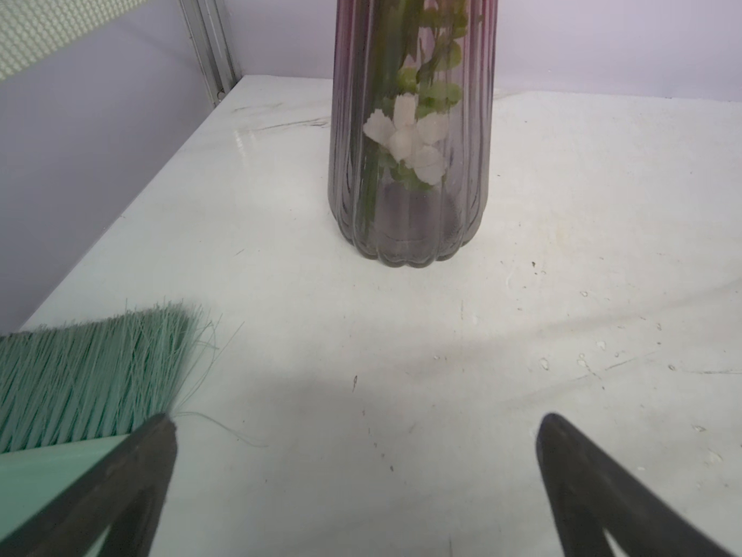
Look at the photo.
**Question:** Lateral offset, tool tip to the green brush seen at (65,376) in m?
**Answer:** 0.152 metres left

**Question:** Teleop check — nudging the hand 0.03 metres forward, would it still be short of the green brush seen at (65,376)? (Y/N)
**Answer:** Y

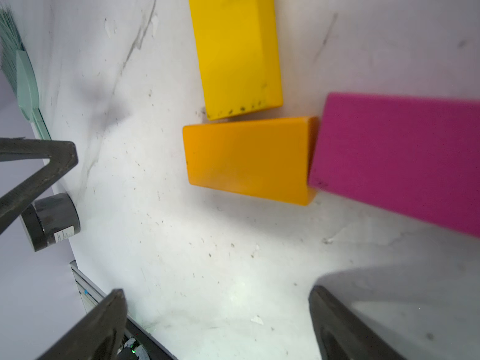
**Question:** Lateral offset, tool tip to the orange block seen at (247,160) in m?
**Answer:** 0.012 metres right

